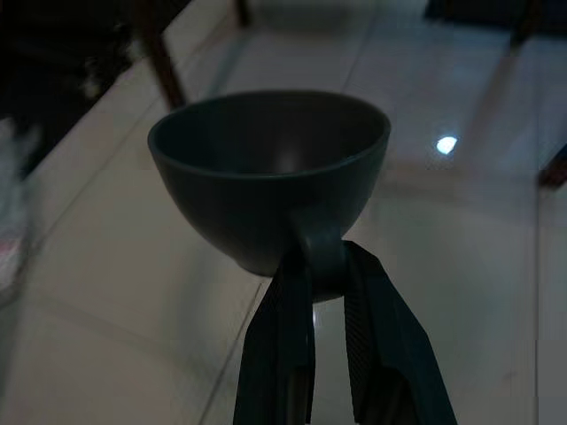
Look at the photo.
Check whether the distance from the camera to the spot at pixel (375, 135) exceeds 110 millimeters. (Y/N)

Y

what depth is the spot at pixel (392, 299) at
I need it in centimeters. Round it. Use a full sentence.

From the viewpoint of this photo, the spot at pixel (392, 299) is 8 centimeters away.

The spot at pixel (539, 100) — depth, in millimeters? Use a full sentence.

The spot at pixel (539, 100) appears at a camera distance of 910 millimeters.

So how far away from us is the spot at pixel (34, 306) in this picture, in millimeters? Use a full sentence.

The spot at pixel (34, 306) lies at roughly 790 millimeters from the camera.

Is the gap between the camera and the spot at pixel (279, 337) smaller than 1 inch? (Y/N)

N

